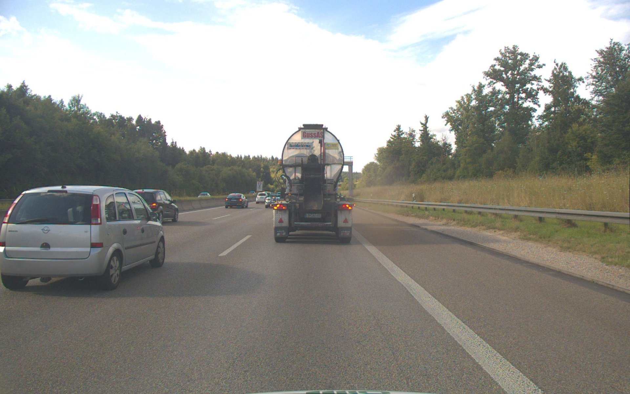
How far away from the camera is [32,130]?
6049cm

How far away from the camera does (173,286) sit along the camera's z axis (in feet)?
28.2

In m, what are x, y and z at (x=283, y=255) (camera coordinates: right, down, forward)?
(-0.90, 1.44, 13.04)

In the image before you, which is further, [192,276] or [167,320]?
[192,276]

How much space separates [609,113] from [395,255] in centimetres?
5811

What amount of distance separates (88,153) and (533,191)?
64613 millimetres

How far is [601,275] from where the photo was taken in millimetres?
9942

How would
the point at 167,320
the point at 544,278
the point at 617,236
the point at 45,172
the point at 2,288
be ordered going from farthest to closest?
1. the point at 45,172
2. the point at 617,236
3. the point at 544,278
4. the point at 2,288
5. the point at 167,320

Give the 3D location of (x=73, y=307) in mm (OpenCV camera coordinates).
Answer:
(-3321, 1454, 7141)

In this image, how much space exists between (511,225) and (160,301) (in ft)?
50.0

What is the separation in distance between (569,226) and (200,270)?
42.4 feet

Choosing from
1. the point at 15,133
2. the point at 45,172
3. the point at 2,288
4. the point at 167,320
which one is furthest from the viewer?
the point at 45,172

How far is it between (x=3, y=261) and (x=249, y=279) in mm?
3909

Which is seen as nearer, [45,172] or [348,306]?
[348,306]

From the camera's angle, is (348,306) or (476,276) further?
(476,276)

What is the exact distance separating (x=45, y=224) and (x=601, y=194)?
65.4 ft

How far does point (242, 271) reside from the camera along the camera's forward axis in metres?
10.5

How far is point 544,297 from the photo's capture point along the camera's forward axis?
7.91 m

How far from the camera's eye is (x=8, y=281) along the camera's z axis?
7035 millimetres

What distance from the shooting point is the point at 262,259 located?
12360 mm

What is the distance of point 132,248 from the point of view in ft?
29.7

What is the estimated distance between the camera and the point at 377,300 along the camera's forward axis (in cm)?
768

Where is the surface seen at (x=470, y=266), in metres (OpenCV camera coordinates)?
(3.21, 1.47, 11.33)
